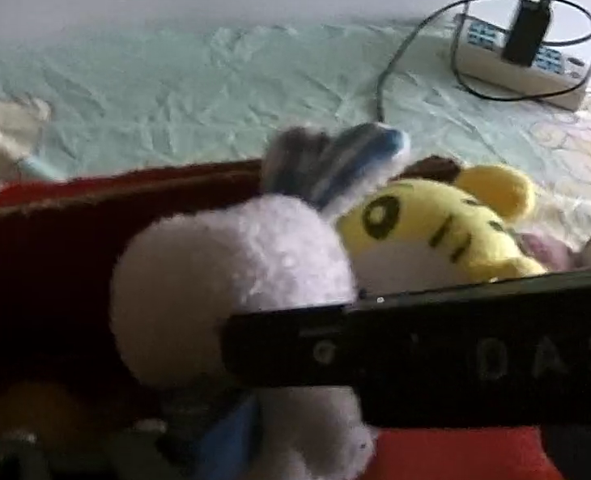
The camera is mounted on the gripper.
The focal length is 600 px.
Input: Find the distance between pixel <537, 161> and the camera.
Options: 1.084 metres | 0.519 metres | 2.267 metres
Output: 0.519 metres
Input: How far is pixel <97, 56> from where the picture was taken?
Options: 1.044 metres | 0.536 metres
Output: 0.536 metres
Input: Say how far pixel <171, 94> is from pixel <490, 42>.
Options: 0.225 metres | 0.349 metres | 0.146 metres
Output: 0.349 metres
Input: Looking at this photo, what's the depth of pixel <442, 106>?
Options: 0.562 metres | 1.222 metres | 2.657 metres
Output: 0.562 metres
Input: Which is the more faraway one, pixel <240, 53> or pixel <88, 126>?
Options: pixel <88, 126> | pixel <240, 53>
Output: pixel <240, 53>
